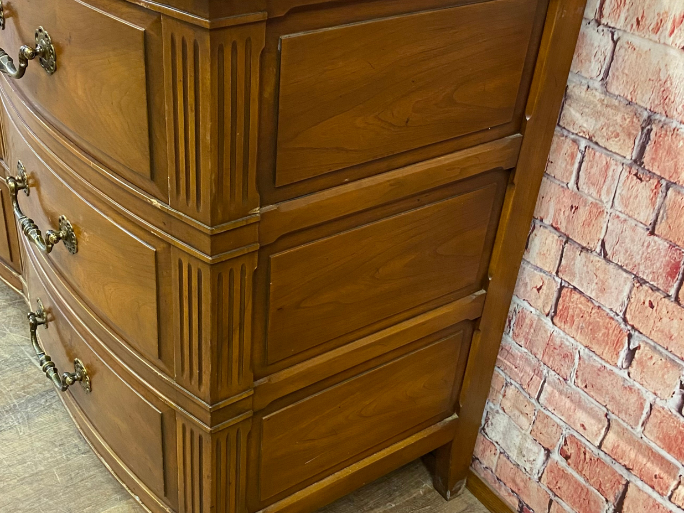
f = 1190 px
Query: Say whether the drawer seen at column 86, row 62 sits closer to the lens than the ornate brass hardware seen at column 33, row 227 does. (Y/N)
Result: Y
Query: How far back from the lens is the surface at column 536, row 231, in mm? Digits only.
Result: 1606
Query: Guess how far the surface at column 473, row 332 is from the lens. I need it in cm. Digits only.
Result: 166.5
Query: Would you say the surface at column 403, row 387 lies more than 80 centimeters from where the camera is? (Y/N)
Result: Y
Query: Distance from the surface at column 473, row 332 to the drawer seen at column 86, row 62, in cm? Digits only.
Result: 66.5
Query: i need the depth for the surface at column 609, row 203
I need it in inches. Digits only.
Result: 59.2
